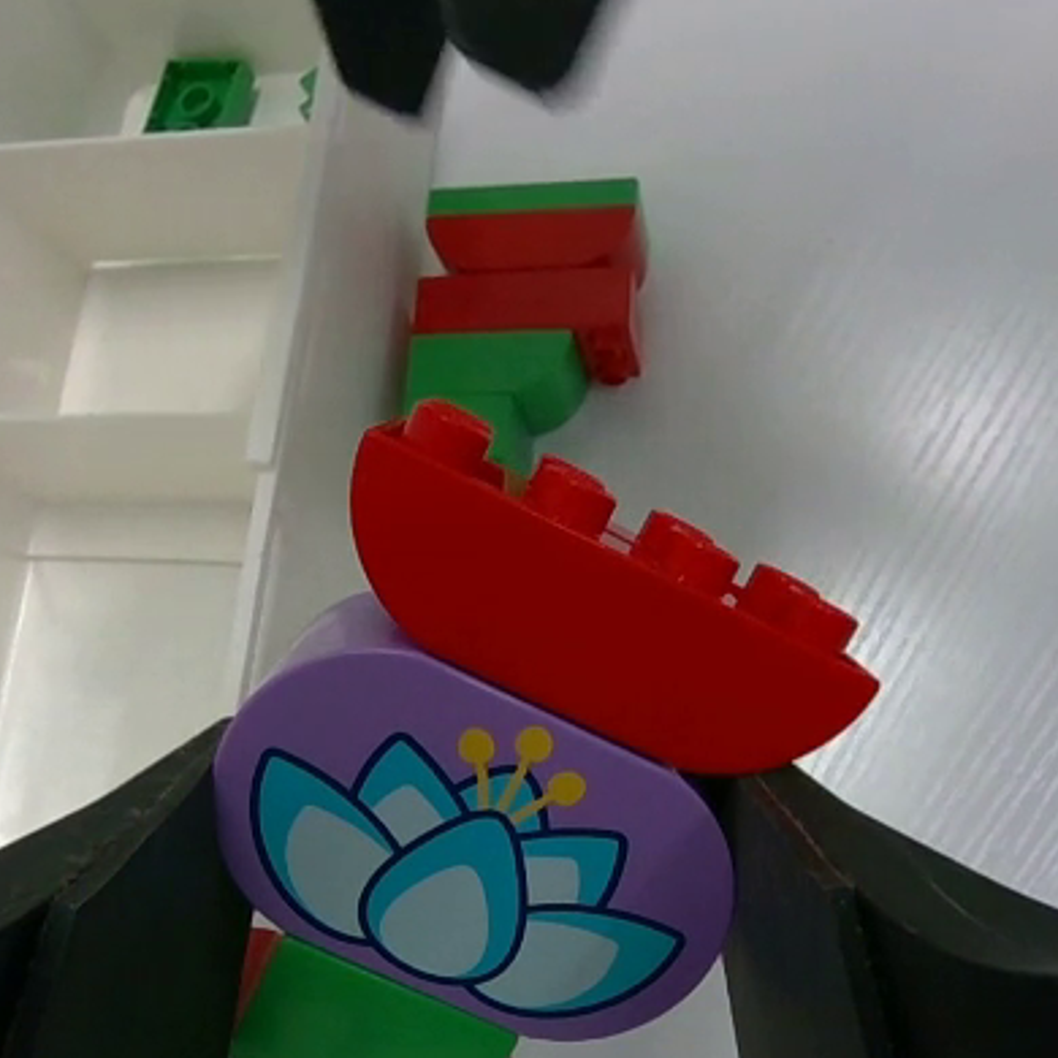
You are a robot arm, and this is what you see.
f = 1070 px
Q1. If a lidar swept both from the same distance, which of the purple flower-printed brick at pixel [432, 831] or the green brick at pixel [332, 1029] would it hit with more beams?
A1. The purple flower-printed brick

Q2. Compared with the green brick at pixel [332, 1029], is the purple flower-printed brick at pixel [432, 831] the object that calls for a narrower grip from the robot hand?
A2. No

